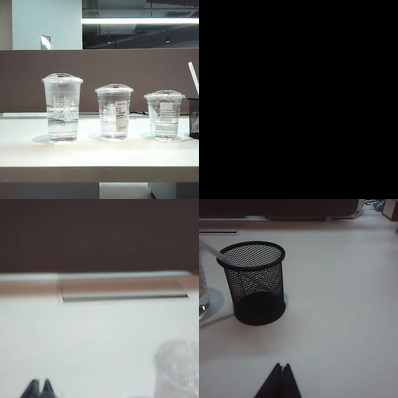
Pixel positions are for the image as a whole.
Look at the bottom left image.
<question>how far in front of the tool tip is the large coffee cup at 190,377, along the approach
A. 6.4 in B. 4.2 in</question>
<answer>A</answer>
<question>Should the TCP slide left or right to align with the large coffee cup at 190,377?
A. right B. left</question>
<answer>A</answer>
